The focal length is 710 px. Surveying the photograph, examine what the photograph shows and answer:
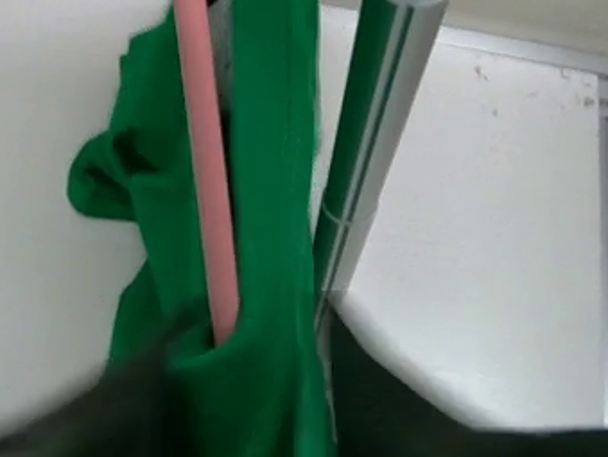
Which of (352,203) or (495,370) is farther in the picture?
(495,370)

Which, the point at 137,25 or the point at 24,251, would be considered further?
the point at 137,25

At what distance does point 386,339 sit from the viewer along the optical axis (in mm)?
536

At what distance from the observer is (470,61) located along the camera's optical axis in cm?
64.5

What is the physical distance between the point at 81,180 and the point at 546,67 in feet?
1.391

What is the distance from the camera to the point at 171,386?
0.329 ft

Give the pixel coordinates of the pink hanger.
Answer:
(194,51)

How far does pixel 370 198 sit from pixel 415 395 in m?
0.182

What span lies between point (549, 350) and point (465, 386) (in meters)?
0.075

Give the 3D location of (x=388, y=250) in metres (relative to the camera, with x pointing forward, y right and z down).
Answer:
(0.564, 0.066, 0.017)

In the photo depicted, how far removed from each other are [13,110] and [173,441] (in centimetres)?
53.9

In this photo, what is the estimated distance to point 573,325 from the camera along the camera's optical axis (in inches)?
22.01

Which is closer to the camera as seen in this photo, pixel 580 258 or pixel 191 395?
pixel 191 395

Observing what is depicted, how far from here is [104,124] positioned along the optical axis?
58.0 centimetres

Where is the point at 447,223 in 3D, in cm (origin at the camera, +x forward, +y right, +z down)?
(57.9, 11.6, -0.4)

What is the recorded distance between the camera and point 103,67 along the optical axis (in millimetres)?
601

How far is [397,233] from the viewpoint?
570 millimetres

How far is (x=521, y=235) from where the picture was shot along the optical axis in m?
0.583
